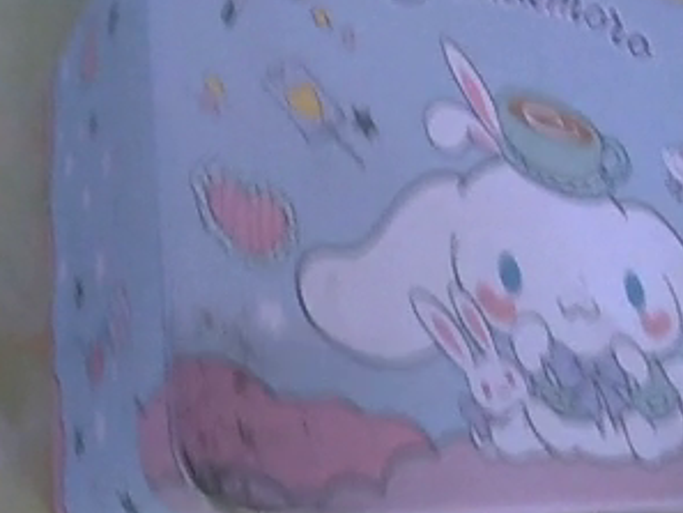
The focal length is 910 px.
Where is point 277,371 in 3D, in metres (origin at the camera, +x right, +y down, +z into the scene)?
(-0.010, 0.018, 0.140)

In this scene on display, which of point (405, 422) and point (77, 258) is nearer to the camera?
point (405, 422)

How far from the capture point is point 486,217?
0.18 metres

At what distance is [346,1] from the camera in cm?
17.8

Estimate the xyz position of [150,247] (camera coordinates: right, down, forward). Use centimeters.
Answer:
(-3.0, -0.1, 14.1)

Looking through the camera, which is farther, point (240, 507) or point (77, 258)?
point (77, 258)

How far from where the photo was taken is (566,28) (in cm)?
21.4

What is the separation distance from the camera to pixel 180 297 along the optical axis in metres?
0.14

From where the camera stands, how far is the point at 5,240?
20.2cm

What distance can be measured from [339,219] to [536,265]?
4.6 cm

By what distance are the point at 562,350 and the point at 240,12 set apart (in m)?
0.09

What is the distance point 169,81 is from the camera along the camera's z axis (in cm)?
14.9

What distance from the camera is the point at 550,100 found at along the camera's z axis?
0.662 ft

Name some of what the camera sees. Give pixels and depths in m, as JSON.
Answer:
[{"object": "pale blue cartoon tin", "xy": [444, 134], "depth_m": 0.180}]

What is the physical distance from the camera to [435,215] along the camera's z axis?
0.17m

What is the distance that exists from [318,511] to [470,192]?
7.2 centimetres

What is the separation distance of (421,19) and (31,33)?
0.10 meters
